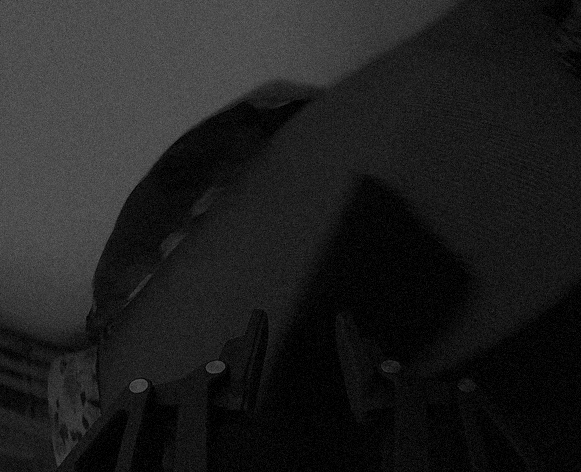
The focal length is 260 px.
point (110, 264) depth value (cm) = 47.3
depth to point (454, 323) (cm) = 16.7
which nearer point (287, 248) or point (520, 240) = point (520, 240)
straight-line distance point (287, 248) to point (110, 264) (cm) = 42.7
